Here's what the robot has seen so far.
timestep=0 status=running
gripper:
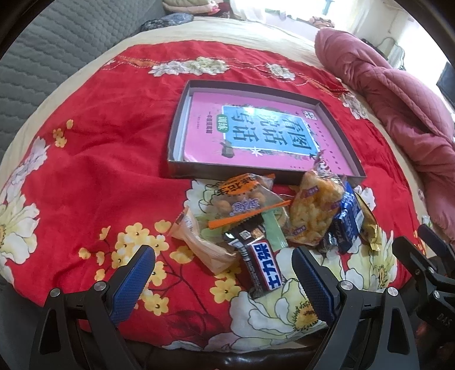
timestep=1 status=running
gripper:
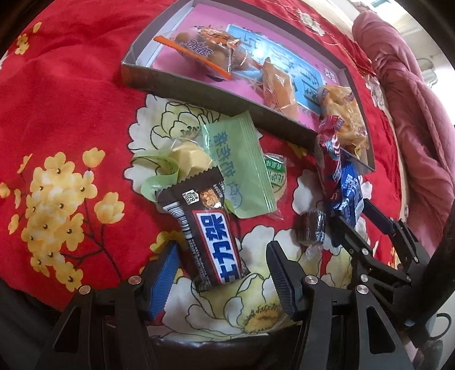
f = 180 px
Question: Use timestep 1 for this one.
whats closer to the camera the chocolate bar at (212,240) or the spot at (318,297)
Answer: the spot at (318,297)

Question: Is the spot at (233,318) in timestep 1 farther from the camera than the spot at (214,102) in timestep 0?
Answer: nope

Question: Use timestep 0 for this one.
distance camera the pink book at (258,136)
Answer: 0.280 meters

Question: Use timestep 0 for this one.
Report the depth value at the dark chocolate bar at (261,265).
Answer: 0.150 meters

